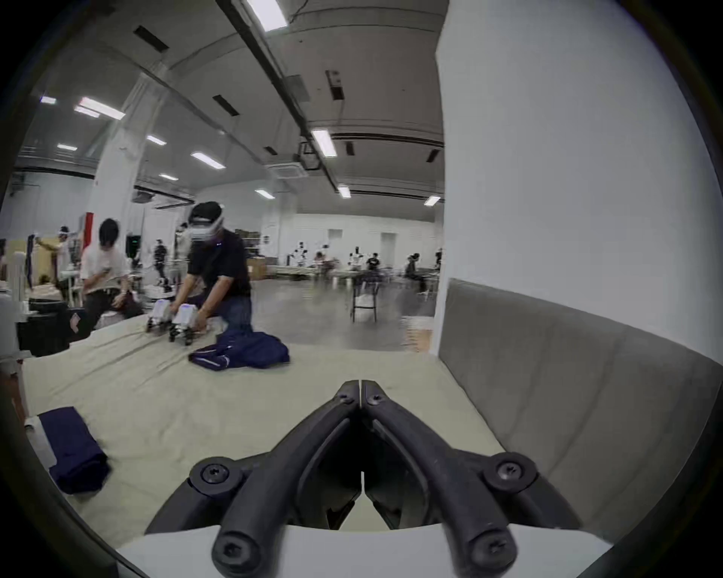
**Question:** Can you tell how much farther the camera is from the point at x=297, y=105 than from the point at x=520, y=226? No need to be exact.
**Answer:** 243 centimeters

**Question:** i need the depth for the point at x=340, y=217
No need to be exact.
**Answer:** 870 centimeters

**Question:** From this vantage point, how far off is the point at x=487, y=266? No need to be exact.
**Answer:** 79 centimeters

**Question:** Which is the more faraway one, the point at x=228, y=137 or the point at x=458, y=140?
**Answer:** the point at x=228, y=137

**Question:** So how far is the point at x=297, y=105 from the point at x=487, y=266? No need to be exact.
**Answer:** 444 centimeters

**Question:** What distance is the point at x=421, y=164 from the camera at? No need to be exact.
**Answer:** 784 centimeters

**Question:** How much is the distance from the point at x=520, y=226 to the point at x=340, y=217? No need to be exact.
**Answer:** 874 centimeters

